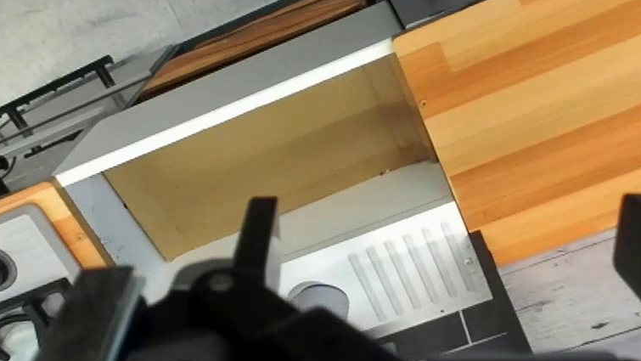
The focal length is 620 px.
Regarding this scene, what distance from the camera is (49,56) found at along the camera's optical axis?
3.576 ft

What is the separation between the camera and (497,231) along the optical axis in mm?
579

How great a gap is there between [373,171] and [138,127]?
24.5 centimetres

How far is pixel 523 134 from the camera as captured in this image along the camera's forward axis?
1.744ft

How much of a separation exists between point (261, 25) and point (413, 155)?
0.913 ft

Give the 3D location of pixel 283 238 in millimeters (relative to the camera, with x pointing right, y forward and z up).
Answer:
(-38, 648, -59)

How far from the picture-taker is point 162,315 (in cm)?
11.2

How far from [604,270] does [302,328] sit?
514 millimetres

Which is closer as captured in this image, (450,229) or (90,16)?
(450,229)

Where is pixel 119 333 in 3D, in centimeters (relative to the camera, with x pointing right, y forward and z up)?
(-3.1, 9.8, -2.3)

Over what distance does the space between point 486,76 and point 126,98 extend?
46.1 cm

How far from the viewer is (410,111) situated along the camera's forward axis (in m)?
0.636

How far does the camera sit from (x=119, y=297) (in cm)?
10.6

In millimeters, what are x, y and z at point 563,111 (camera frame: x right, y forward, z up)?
(205, 515, 58)

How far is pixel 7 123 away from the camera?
1.012 metres

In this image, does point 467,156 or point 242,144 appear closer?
point 467,156

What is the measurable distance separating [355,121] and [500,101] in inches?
6.75

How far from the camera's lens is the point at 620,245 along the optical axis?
0.158 meters

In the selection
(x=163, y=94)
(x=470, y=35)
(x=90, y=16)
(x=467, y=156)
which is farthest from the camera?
(x=90, y=16)

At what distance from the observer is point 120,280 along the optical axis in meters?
0.111

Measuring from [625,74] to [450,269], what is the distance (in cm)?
23.6

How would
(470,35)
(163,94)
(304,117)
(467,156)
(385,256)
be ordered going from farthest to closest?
1. (163,94)
2. (304,117)
3. (385,256)
4. (467,156)
5. (470,35)

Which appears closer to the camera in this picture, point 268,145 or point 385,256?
point 385,256
